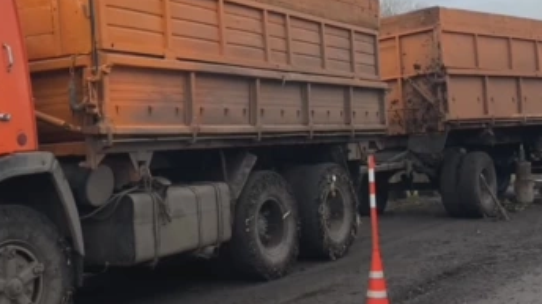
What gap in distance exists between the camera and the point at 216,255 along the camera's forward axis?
8.77m

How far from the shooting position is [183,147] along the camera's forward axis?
7.54 m

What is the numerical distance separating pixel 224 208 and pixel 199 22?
1795 millimetres

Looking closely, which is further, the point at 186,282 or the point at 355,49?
the point at 355,49

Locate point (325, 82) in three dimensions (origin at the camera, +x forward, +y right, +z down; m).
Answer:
(9.70, 0.64, -0.82)

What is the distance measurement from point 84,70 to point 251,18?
2554 mm

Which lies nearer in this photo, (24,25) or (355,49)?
(24,25)

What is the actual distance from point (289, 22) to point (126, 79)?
2.81 metres

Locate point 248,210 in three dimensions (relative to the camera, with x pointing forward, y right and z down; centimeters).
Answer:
(854, -24, 60)

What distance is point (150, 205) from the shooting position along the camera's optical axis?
6985mm

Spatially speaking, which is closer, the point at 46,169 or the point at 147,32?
the point at 46,169

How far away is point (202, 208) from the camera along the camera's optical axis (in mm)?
7678

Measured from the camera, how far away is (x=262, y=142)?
8687mm

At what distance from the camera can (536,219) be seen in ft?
43.5

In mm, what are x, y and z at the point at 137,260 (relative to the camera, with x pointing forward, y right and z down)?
(6790, -1092, 891)

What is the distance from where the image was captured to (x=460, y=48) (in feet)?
43.8

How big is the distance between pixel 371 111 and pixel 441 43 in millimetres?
2642

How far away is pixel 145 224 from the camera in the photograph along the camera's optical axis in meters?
6.90

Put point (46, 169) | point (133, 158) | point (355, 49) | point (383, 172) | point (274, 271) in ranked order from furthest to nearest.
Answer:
point (383, 172) > point (355, 49) > point (274, 271) > point (133, 158) > point (46, 169)

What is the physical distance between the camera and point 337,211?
10.3m

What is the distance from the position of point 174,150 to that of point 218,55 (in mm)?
1030

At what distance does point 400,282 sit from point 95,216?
10.6ft

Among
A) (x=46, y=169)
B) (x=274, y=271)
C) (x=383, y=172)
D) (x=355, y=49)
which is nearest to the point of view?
(x=46, y=169)
